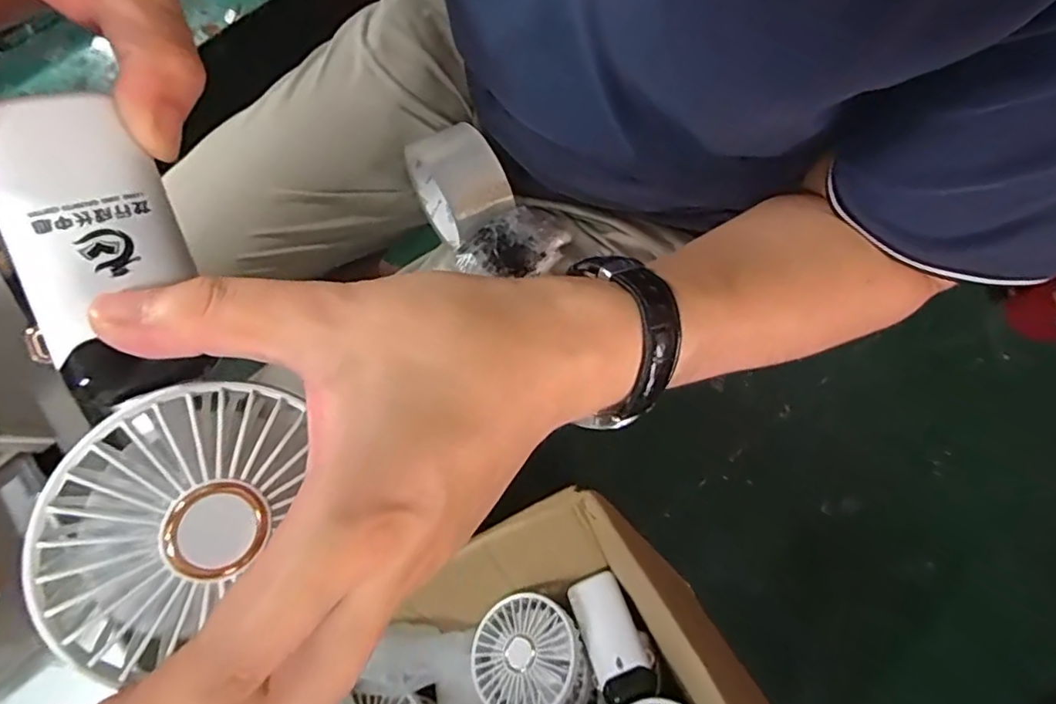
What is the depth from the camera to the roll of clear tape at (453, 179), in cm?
48.6
